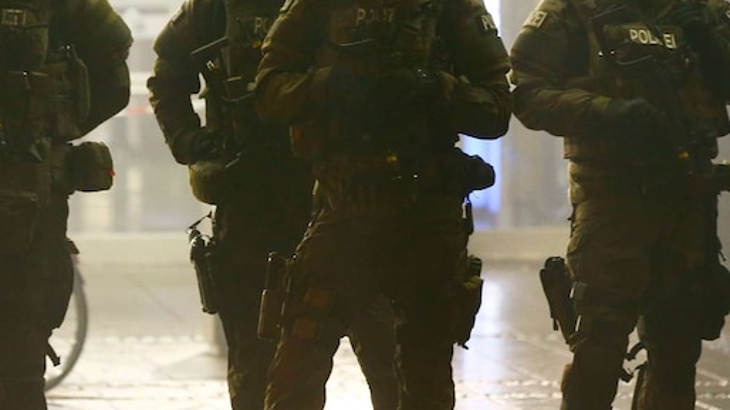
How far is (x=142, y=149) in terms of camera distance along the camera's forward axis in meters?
29.7

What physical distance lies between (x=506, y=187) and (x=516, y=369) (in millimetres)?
10752

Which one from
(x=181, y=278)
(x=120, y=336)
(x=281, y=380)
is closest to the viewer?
(x=281, y=380)

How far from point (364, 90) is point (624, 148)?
144 centimetres

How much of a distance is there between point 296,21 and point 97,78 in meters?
1.33

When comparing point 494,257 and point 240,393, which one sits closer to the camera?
point 240,393

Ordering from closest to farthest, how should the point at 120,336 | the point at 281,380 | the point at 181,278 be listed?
the point at 281,380 → the point at 120,336 → the point at 181,278

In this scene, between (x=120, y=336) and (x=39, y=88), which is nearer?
(x=39, y=88)

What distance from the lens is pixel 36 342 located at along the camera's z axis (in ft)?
39.1

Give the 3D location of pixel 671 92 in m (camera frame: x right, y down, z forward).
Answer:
(0.92, -0.34, 12.10)

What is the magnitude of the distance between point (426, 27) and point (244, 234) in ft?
6.20

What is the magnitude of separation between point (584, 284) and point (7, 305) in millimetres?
1739

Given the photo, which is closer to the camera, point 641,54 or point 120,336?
point 641,54

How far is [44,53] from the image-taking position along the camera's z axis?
1185 cm

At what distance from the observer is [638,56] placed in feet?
39.5

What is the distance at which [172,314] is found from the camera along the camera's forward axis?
2412cm

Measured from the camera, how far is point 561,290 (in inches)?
480

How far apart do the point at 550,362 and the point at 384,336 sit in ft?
26.1

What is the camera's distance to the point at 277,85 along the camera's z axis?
437 inches

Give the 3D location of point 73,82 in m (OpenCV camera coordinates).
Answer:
(-0.88, -0.37, 12.09)

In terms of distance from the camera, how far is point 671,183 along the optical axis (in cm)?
1197

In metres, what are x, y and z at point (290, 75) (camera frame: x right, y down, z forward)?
(-0.21, -0.36, 11.12)

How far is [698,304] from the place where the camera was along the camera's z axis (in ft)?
39.5
